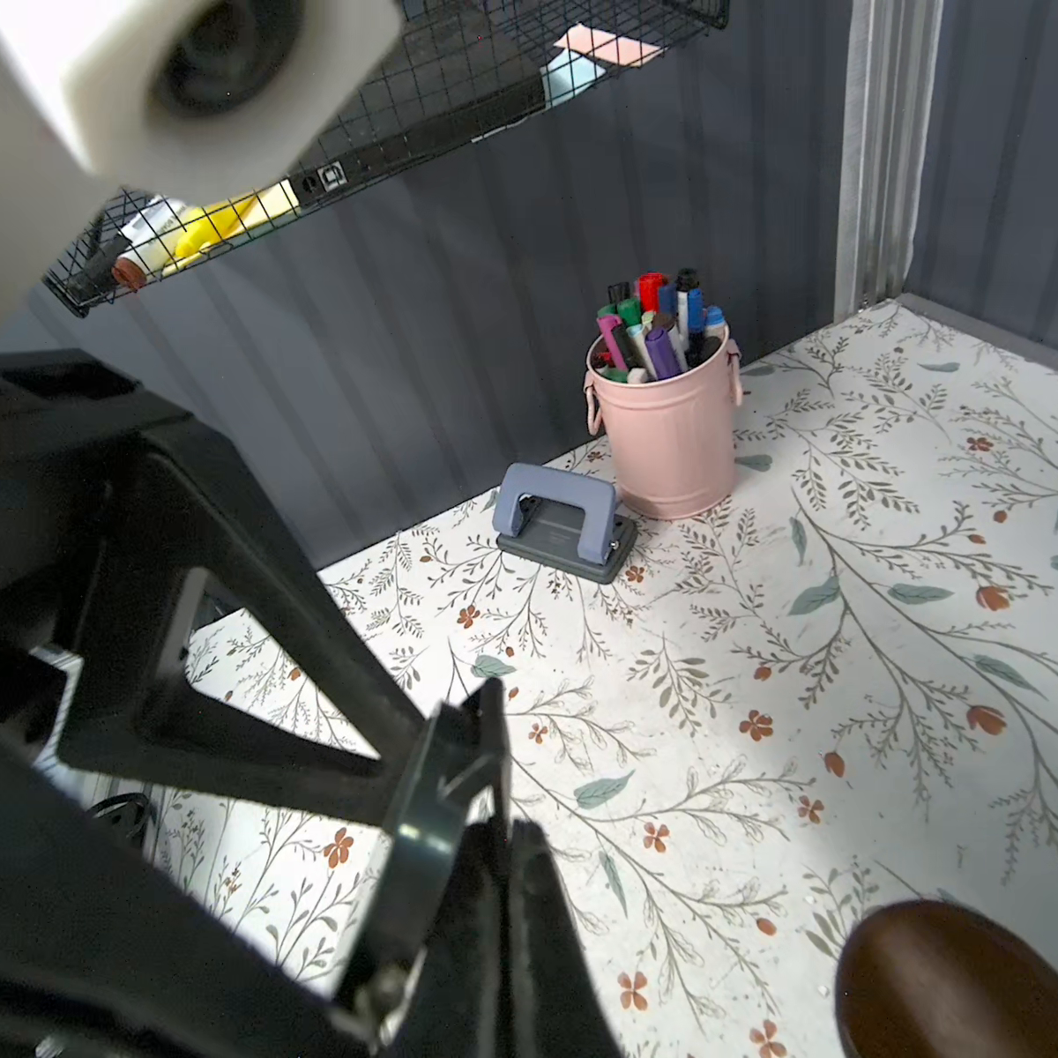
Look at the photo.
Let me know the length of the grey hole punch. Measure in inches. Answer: 4.3 inches
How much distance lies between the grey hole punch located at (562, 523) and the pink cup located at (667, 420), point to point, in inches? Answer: 4.4 inches
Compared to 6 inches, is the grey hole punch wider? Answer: No
